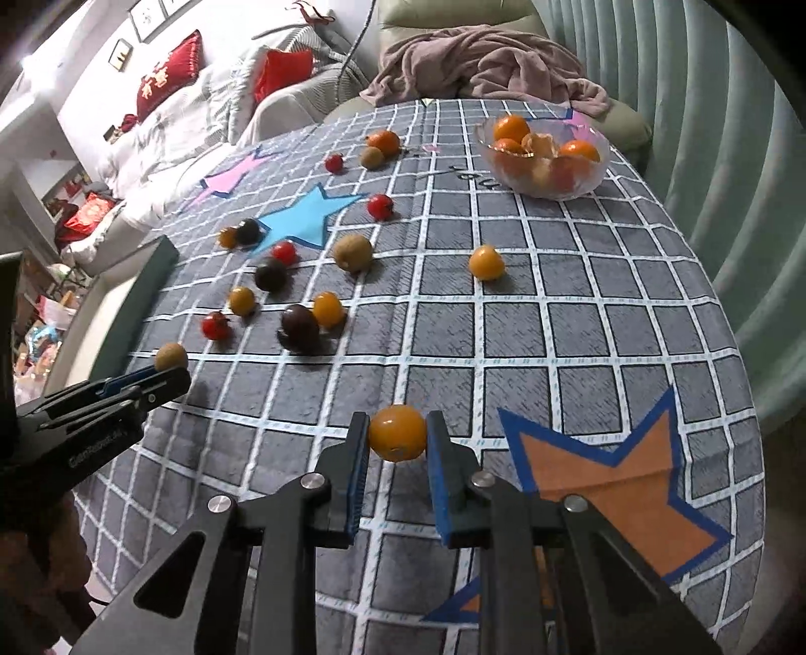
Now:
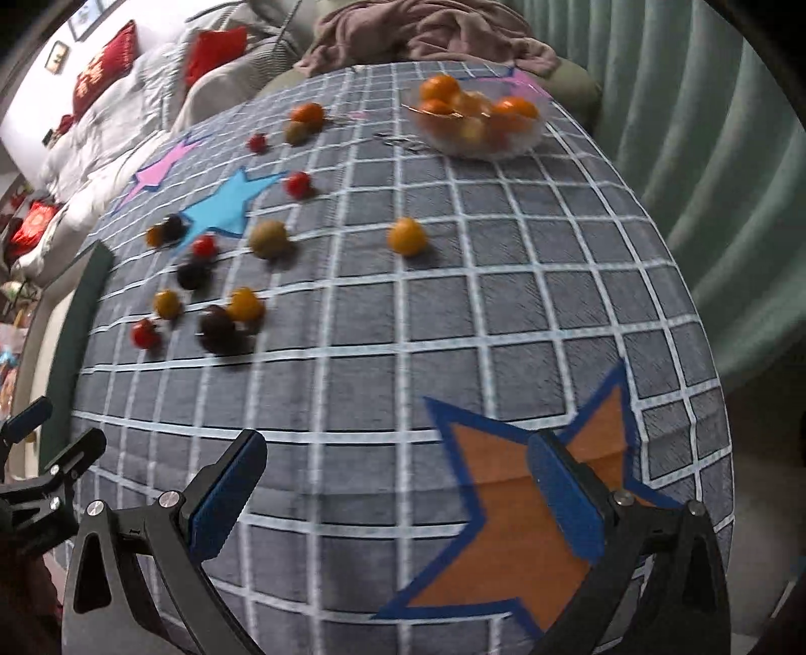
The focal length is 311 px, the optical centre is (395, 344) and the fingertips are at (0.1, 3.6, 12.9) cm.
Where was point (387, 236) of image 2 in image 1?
[467, 262]
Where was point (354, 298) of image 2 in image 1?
[435, 314]
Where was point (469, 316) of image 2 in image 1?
[540, 339]
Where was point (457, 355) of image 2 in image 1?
[529, 373]
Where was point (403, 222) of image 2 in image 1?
[483, 251]
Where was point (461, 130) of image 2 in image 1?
[532, 170]
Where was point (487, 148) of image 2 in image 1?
[554, 188]
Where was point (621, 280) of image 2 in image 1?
[671, 315]
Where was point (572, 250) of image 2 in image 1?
[629, 286]
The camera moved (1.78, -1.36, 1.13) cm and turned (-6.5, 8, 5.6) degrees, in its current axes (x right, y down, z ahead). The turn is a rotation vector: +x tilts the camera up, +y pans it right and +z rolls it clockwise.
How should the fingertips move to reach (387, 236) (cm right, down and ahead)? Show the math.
In image 1: (467, 262)
Lens distortion: too large to triangulate
Depth ~ 18.3 cm
Right of the camera ~ -0.5 cm
Down from the camera ~ -6.6 cm
Offset = (right, down, depth) - fingertips = (-0.5, -6.6, 18.3) - (0.1, 3.6, 12.9) = (-0.6, -10.2, 5.4) cm
Between the fingers? no
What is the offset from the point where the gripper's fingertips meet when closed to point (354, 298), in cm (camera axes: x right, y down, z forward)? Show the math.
In image 1: (435, 314)
Lens distortion: small
Without the rotation = (435, 314) rotated by (6.5, -8, -5.6) degrees = (387, 277)
Parallax in x = 387 - 354 = 33 px
Pixels from centre = 387 - 395 = -8 px
Depth = (focal length * move right - pixels from centre * move ahead) / parallax = (311 * 1.78 - (-8) * 1.13) / 33 = (553.58 - (-9.04)) / 33 = 562.62 / 33 = 17.0 cm
Right of the camera = (x - centre x) * depth / focal length = (354 - 395) * 17.0 / 311 = -2.2 cm
Down from the camera = (y - centre y) * depth / focal length = (298 - 344) * 17.0 / 311 = -2.5 cm
Offset = (right, down, depth) - fingertips = (-2.2, -2.5, 17.0) - (0.1, 3.6, 12.9) = (-2.3, -6.1, 4.1) cm
Between the fingers? no
